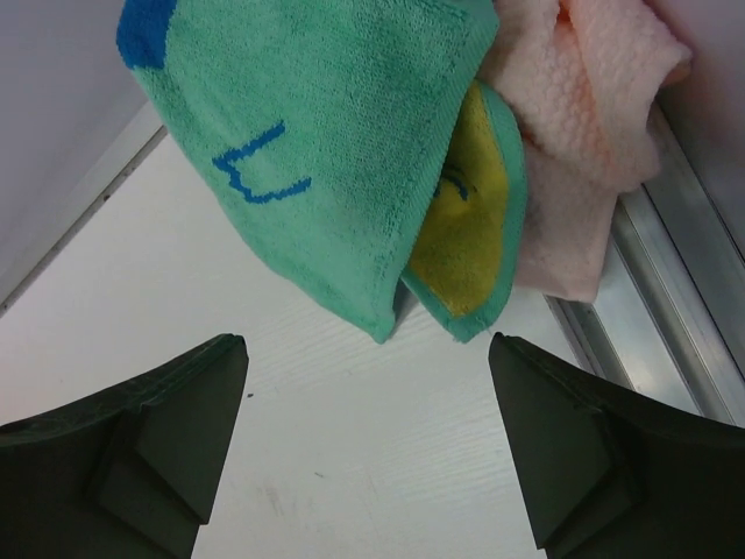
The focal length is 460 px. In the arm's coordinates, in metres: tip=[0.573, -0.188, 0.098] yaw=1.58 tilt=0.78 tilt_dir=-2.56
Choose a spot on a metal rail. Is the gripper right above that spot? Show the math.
Metal rail: at (665, 302)
Going straight down, the gripper lands at: (414, 301)
Offset right in the image: about 0.092 m
Offset up in the image: about 0.000 m
Image right, in the arm's axes = (cos(yaw), sin(yaw)) = (cos(1.58), sin(1.58)) = (-0.009, 1.000)
Image up, in the arm's axes = (-sin(yaw), cos(yaw)) = (-1.000, -0.009)
Move = offset right * image right + offset up * image up = 0.092 * (-0.009, 1.000) + 0.000 * (-1.000, -0.009) = (-0.001, 0.092) m
Goal = tip + move = (0.573, -0.188) + (-0.001, 0.092) = (0.572, -0.096) m
Distance to move = sqrt((-0.001)^2 + 0.092^2) = 0.092 m
Lined up (within 0.02 m)? 0.092 >= 0.02, so no
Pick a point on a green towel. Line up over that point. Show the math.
Green towel: at (314, 151)
Going straight down, the gripper lands at: (414, 301)
Offset right in the image: about -0.029 m
Offset up in the image: about 0.059 m
Image right, in the arm's axes = (cos(yaw), sin(yaw)) = (cos(1.58), sin(1.58)) = (-0.009, 1.000)
Image up, in the arm's axes = (-sin(yaw), cos(yaw)) = (-1.000, -0.009)
Move = offset right * image right + offset up * image up = -0.029 * (-0.009, 1.000) + 0.059 * (-1.000, -0.009) = (-0.059, -0.030) m
Goal = tip + move = (0.573, -0.188) + (-0.059, -0.030) = (0.514, -0.218) m
Distance to move = sqrt((-0.059)^2 + (-0.030)^2) = 0.066 m
Lined up before the move (within 0.02 m)? 0.066 >= 0.02, so no
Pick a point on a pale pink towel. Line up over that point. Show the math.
Pale pink towel: at (582, 128)
Going straight down, the gripper lands at: (414, 301)
Offset right in the image: about 0.056 m
Offset up in the image: about 0.067 m
Image right, in the arm's axes = (cos(yaw), sin(yaw)) = (cos(1.58), sin(1.58)) = (-0.009, 1.000)
Image up, in the arm's axes = (-sin(yaw), cos(yaw)) = (-1.000, -0.009)
Move = offset right * image right + offset up * image up = 0.056 * (-0.009, 1.000) + 0.067 * (-1.000, -0.009) = (-0.068, 0.055) m
Goal = tip + move = (0.573, -0.188) + (-0.068, 0.055) = (0.505, -0.133) m
Distance to move = sqrt((-0.068)^2 + 0.055^2) = 0.087 m
Lined up before the move (within 0.02 m)? 0.087 >= 0.02, so no
